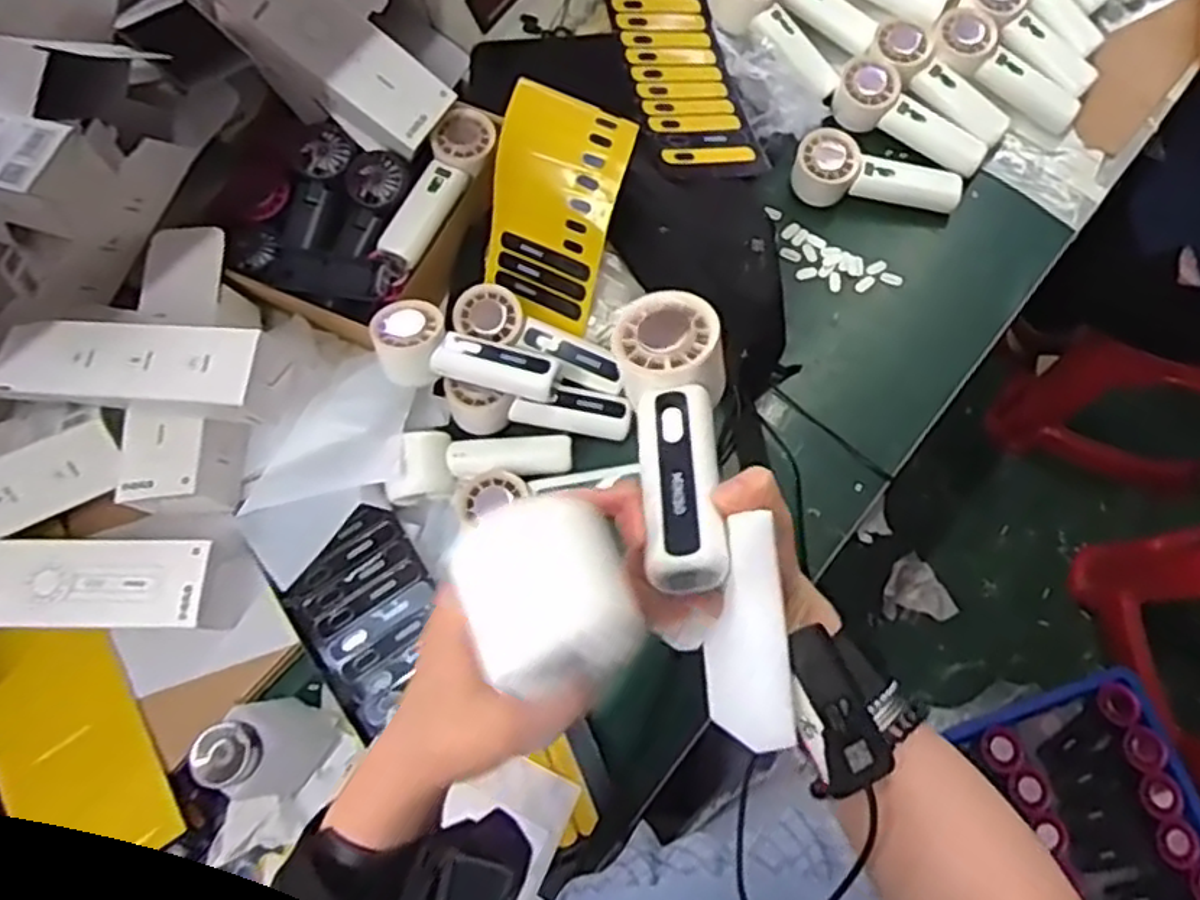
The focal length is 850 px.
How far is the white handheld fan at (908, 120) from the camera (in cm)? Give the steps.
Edge pixels: (833, 89), (988, 151)
True size ≈ 15.8 cm
Size in the image = √((988 - 833)² + (151 - 89)²) = 167 px
Distance from the camera = focal length · true size / size in the image = 850 · 15.8 / 167 = 80.4 cm
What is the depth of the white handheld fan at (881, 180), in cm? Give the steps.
Edge pixels: (790, 171), (963, 181)
True size ≈ 16.2 cm
Size in the image = √((963 - 790)² + (181 - 171)²) = 173 px
Distance from the camera = focal length · true size / size in the image = 850 · 16.2 / 173 = 79.6 cm
